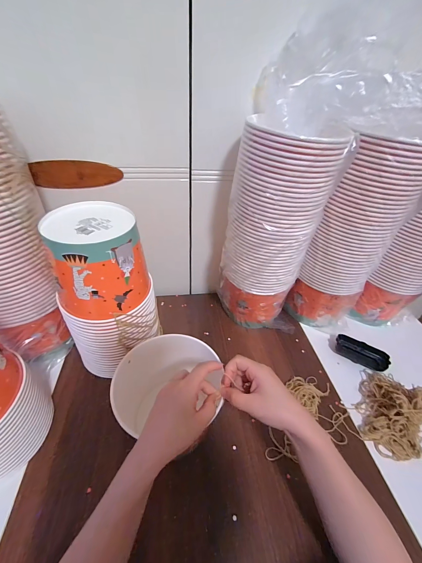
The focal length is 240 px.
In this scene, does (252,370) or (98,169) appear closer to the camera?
(252,370)

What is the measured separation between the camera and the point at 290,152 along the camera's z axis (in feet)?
1.104

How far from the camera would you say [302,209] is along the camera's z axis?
391 mm

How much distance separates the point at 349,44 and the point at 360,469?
69.1 cm

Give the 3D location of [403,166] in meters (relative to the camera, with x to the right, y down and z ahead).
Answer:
(0.287, -0.170, 0.360)

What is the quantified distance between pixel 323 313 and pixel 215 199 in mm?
383

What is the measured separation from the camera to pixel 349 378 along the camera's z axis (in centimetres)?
53.7

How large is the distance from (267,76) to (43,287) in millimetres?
523

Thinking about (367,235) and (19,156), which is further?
(367,235)

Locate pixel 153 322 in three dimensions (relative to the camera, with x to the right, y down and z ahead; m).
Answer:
(-0.116, 0.082, 0.488)

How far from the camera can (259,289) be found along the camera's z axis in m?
0.507

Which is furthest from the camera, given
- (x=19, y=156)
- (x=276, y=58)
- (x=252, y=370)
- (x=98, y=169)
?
(x=98, y=169)

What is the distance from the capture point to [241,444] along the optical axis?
0.419 meters

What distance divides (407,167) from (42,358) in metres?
0.721

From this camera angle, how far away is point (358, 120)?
0.366m

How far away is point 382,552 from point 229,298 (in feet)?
1.432

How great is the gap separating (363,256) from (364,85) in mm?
278

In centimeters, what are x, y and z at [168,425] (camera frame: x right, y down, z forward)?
(-4.7, 16.0, 26.7)

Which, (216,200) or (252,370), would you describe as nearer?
(252,370)

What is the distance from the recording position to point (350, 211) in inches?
16.80

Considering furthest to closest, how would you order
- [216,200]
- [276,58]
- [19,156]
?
[216,200]
[276,58]
[19,156]

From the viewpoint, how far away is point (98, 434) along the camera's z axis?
1.381 ft

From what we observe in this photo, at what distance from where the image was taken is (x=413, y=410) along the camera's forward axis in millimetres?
432
